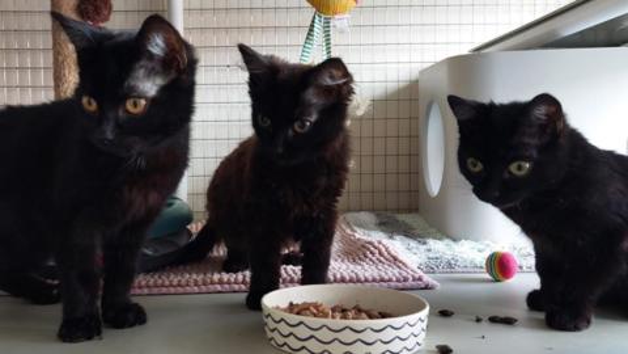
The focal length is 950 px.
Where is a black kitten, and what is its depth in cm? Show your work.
Position in the image: (283, 173)
Edge pixels: (249, 307), (309, 66)
Apparent span = √((309 − 249)² + (307 − 66)²) = 248 px
True span ≈ 24.0 cm
Distance = focal length × true span ÷ apparent span = 950 × 24.0 ÷ 248 = 91.9 cm
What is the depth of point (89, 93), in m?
0.810
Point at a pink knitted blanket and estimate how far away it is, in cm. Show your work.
Position in the image: (342, 269)
Edge pixels: (135, 282), (428, 277)
Apparent span = √((428 − 135)² + (282 − 277)²) = 293 px
True span ≈ 33.0 cm
Distance = focal length × true span ÷ apparent span = 950 × 33.0 ÷ 293 = 107.0 cm
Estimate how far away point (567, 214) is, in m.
0.863
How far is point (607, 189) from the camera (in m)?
0.872
